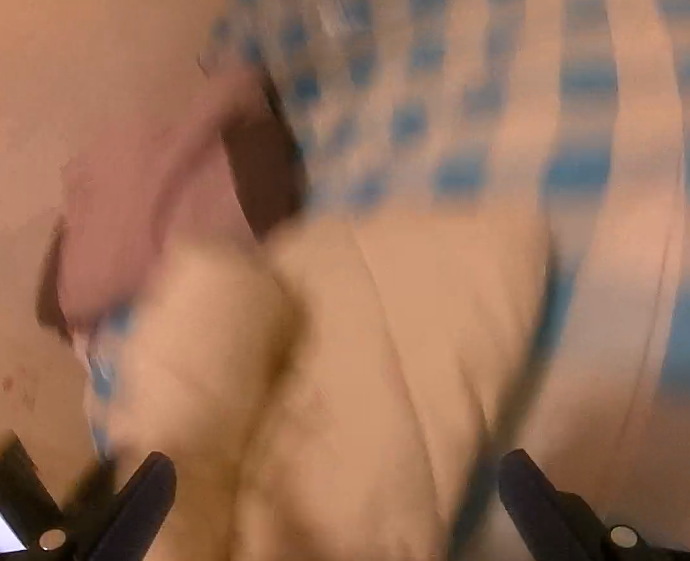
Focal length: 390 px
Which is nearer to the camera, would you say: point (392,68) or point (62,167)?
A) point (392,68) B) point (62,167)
A) point (392,68)
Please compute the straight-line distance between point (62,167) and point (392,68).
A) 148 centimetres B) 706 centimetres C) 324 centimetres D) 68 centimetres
D) 68 centimetres
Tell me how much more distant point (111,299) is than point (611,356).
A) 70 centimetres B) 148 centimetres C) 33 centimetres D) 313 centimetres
C) 33 centimetres
